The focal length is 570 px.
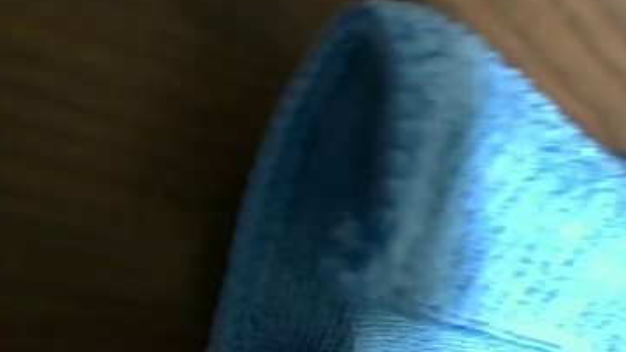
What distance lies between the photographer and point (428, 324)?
4.65 inches

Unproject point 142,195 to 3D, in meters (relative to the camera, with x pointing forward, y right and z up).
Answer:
(0.082, -0.024, -0.003)

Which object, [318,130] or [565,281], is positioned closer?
[318,130]

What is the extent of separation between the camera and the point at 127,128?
0.080m

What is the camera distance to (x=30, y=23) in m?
0.071

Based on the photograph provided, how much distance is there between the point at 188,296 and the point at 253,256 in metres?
0.012

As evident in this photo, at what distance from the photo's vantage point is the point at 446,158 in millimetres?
114

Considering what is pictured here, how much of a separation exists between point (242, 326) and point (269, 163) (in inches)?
1.03

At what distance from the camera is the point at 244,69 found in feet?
0.295

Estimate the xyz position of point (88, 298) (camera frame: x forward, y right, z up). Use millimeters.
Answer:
(79, -31, -17)

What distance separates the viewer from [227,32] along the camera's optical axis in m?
0.087

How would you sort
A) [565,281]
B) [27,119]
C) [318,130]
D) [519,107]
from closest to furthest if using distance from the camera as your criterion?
[27,119] < [318,130] < [519,107] < [565,281]

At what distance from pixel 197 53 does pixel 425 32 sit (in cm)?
4.3

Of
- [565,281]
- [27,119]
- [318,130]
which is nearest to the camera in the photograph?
[27,119]

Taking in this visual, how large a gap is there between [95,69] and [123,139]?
1.0 centimetres

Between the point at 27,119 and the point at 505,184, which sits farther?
the point at 505,184

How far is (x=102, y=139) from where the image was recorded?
0.256ft

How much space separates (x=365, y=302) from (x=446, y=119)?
0.127 feet

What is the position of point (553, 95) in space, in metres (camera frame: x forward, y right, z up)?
(0.142, 0.060, 0.020)

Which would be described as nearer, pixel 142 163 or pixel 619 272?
pixel 142 163

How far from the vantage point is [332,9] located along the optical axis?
0.099 m

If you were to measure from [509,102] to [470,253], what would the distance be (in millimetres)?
34

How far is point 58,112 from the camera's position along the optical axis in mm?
74
